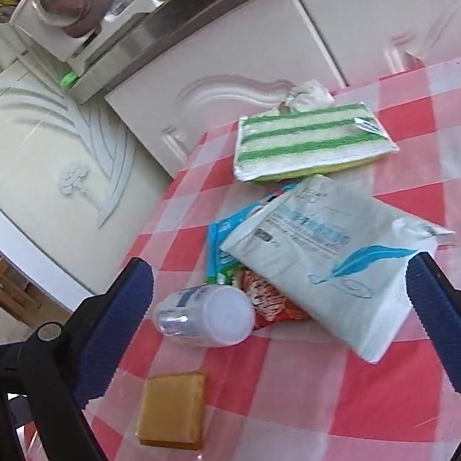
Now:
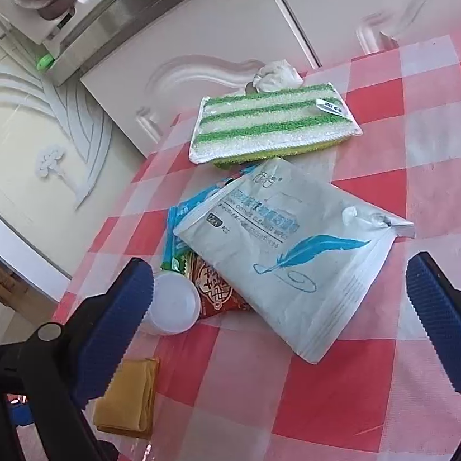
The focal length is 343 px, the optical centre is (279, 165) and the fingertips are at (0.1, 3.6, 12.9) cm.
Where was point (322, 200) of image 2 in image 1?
[371, 213]
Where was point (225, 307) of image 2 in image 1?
[278, 318]
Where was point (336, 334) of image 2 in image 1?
[391, 337]
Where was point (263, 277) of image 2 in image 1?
[319, 287]
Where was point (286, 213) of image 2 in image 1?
[335, 227]
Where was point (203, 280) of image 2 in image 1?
[253, 292]
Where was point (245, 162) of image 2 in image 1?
[285, 179]
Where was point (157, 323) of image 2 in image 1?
[214, 335]
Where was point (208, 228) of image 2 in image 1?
[258, 242]
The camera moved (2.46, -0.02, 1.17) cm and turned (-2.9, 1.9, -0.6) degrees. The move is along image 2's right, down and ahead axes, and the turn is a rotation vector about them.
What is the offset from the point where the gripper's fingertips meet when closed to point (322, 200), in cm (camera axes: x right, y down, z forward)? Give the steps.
In image 1: (371, 213)
Lens distortion: too large to triangulate
Depth ≈ 19.7 cm
Right of the camera = (x - centre x) · depth / focal length = (322 - 279) · 19.7 / 343 = 2.5 cm
Down from the camera = (y - centre y) · depth / focal length = (200 - 165) · 19.7 / 343 = 2.0 cm
Offset = (right, down, depth) - fingertips = (2.5, 2.0, 19.7) - (0.1, 3.6, 12.9) = (2.4, -1.6, 6.8) cm
Between the fingers? no
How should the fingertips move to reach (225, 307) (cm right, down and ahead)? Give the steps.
In image 1: (278, 318)
Lens distortion: too large to triangulate
Depth ≈ 19.6 cm
Right of the camera ≈ -3.3 cm
Down from the camera ≈ 8.7 cm
Offset = (right, down, depth) - fingertips = (-3.3, 8.7, 19.6) - (0.1, 3.6, 12.9) = (-3.4, 5.1, 6.7) cm
Between the fingers? no
